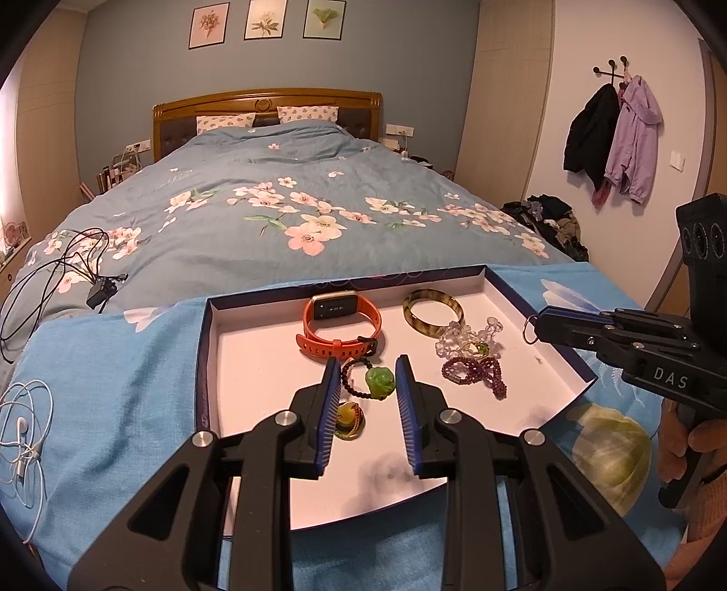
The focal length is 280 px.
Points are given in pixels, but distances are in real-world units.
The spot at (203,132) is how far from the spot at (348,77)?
roughly 116.1 cm

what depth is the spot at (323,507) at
roughly 12.4 cm

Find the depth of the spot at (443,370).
roughly 21.3 cm

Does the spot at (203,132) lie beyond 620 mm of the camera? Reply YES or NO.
YES

